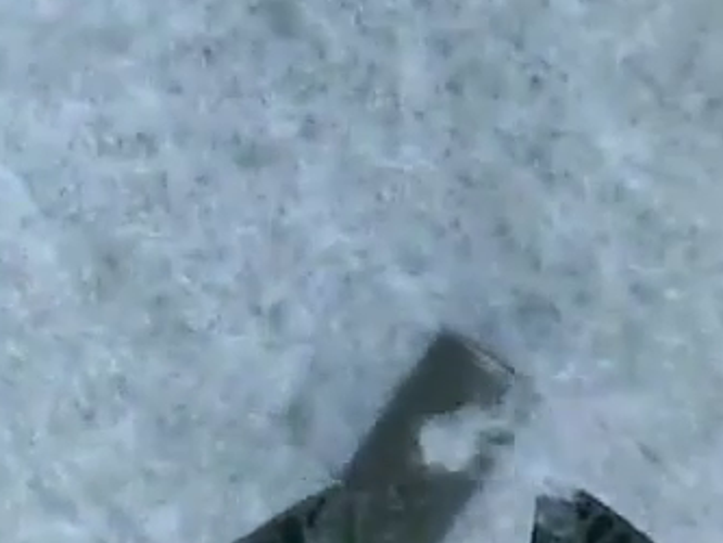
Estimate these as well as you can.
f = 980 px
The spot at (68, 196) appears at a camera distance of 7 in.
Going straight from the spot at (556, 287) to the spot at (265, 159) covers 2 in.
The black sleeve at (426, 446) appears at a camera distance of 6 in.
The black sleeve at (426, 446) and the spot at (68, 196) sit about 3 in from each other.
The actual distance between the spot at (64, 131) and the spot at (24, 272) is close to 1 in.
